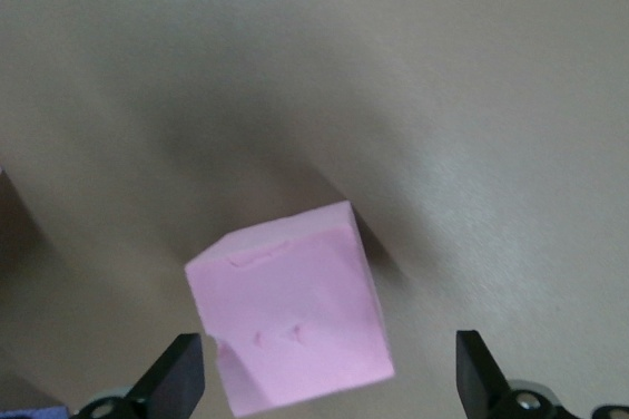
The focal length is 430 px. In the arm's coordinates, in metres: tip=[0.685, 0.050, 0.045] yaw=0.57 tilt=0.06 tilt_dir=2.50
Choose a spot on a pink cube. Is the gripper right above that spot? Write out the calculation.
Pink cube: at (296, 318)
Where the gripper would land: (330, 337)
Offset right in the picture ≈ -0.010 m
Offset up in the picture ≈ 0.014 m
Picture right, in the arm's axes = (cos(yaw), sin(yaw)) = (cos(0.57), sin(0.57)) = (0.842, 0.540)
Picture up, in the arm's axes = (-sin(yaw), cos(yaw)) = (-0.540, 0.842)
Move = offset right × picture right + offset up × picture up = -0.010 × (0.842, 0.540) + 0.014 × (-0.540, 0.842) = (-0.016, 0.006) m
Goal = tip + move = (0.685, 0.050) + (-0.016, 0.006) = (0.669, 0.056) m
Length of the move = √((-0.016)² + 0.006²) = 0.017 m
Lined up (within 0.02 m)? 0.017 < 0.02, so yes
